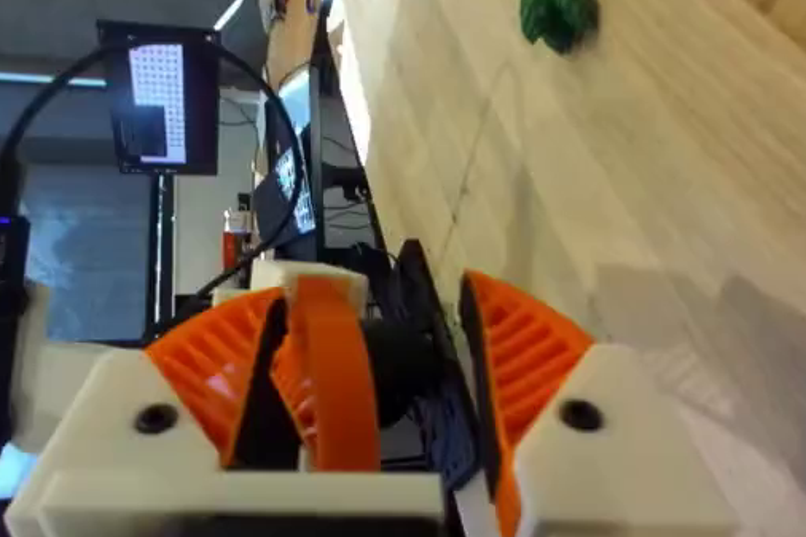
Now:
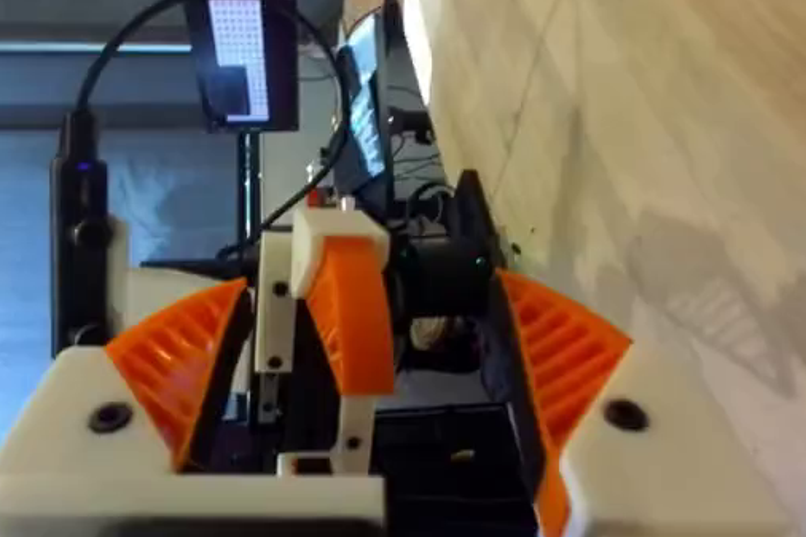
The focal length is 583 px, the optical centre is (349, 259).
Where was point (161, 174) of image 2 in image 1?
[61, 213]
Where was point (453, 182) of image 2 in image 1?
[393, 251]
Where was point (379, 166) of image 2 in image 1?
[310, 224]
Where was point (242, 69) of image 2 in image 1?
[160, 109]
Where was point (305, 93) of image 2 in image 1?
[224, 137]
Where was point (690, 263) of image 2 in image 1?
[669, 365]
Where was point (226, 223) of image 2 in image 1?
[134, 269]
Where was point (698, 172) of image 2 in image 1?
[677, 272]
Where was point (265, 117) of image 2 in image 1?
[182, 159]
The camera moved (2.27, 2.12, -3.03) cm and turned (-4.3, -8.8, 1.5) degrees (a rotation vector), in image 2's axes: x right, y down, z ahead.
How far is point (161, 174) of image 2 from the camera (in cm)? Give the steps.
In image 1: (61, 213)
Lens distortion: small
Without the rotation = (61, 213) rotated by (4.3, 8.8, -1.5) degrees = (162, 179)
Shift in y = 179 - 174 = 5 px, too small to triangulate
Depth ≈ 245.6 cm
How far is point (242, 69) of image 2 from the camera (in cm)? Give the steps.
In image 1: (160, 109)
Lens distortion: small
Without the rotation = (160, 109) rotated by (4.3, 8.8, -1.5) degrees = (248, 72)
Shift in x = 248 - 242 = 6 px, too small to triangulate
Depth ≈ 185.4 cm
